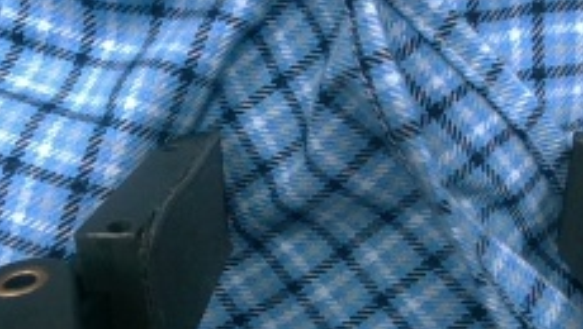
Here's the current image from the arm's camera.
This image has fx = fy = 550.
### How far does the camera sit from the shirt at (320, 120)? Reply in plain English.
From the lens, the shirt at (320, 120) is about 0.097 meters away.

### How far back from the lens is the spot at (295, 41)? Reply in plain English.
The spot at (295, 41) appears at a camera distance of 0.096 meters.

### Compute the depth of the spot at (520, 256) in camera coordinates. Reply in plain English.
The distance from the camera to the spot at (520, 256) is 0.092 meters.

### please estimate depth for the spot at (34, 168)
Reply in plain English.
Along the camera's viewing axis, the spot at (34, 168) is 0.085 meters out.

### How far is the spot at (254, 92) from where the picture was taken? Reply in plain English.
The picture puts the spot at (254, 92) at a depth of 0.099 meters.

